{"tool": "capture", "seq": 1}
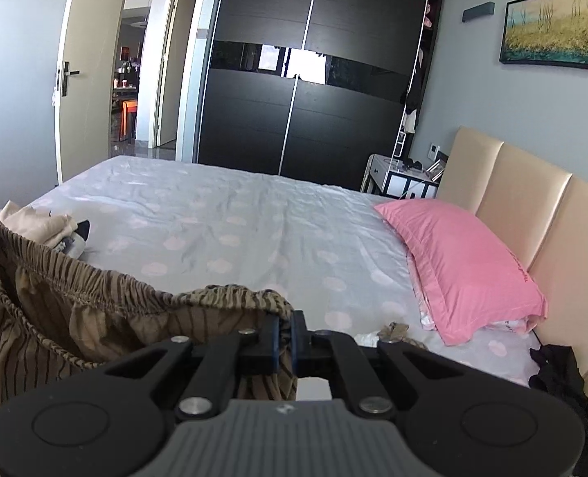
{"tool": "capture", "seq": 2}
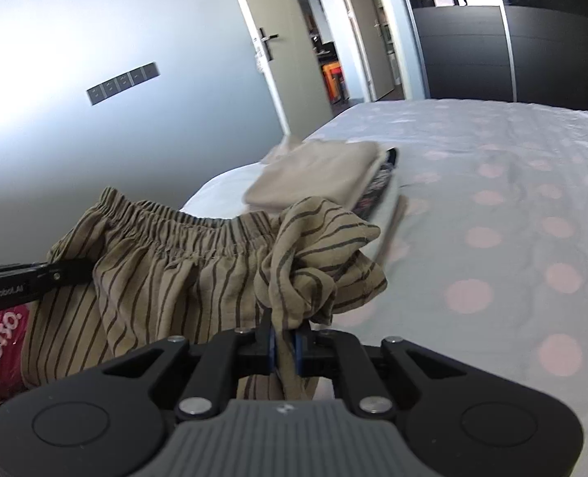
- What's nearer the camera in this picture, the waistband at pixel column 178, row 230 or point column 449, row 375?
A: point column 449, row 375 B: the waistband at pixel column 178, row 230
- A
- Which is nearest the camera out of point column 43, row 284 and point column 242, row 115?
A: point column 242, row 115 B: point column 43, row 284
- B
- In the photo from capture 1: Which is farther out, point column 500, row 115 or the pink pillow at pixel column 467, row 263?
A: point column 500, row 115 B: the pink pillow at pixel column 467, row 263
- A
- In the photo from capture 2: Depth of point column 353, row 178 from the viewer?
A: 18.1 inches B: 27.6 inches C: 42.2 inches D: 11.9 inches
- A
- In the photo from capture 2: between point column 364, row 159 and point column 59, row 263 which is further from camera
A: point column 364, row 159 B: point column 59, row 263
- A
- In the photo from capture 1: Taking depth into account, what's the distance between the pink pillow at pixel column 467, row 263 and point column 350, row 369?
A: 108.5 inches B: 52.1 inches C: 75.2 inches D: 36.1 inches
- D
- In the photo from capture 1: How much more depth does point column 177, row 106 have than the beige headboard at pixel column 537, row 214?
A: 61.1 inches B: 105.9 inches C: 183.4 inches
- B
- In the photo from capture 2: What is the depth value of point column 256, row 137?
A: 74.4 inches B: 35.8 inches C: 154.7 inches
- A
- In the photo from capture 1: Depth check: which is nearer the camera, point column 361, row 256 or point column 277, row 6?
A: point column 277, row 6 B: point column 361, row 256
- B
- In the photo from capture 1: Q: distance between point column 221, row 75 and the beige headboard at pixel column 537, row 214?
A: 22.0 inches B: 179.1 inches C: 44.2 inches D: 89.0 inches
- D
